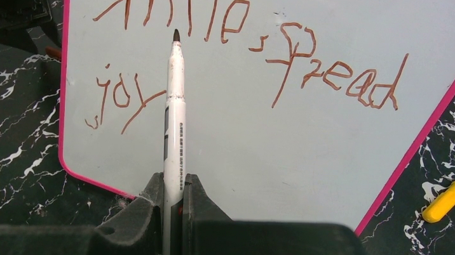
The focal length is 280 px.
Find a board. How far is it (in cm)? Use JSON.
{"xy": [322, 79], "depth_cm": 23.4}
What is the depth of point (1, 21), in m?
0.354
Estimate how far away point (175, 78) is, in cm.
12.8
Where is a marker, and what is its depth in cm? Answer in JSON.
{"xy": [174, 106], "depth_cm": 12.7}
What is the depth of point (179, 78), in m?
0.129
